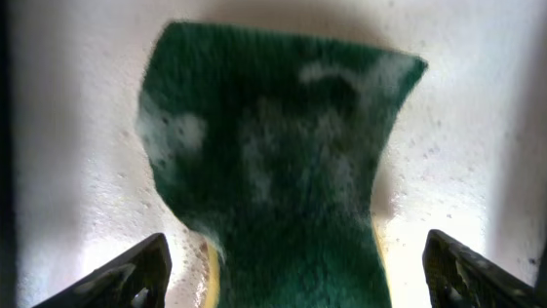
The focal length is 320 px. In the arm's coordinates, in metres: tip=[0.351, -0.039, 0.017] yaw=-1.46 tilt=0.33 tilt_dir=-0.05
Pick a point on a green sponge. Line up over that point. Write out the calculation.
Green sponge: at (269, 107)
Spot straight below the gripper: (295, 249)
Offset right in the picture ≈ -0.008 m
Offset up in the picture ≈ 0.042 m
Picture right, in the arm's axes = (cos(yaw), sin(yaw)) = (cos(-1.46), sin(-1.46)) = (0.111, -0.994)
Picture up, in the arm's axes = (-sin(yaw), cos(yaw)) = (0.994, 0.111)
Move = offset right · picture right + offset up · picture up = -0.008 · (0.111, -0.994) + 0.042 · (0.994, 0.111) = (0.041, 0.013) m
Goal = tip + move = (0.351, -0.039) + (0.041, 0.013) = (0.392, -0.026) m
Distance to move = √(0.041² + 0.013²) = 0.043 m
Lined up already (within 0.02 m)? 0.043 ≥ 0.02, so no
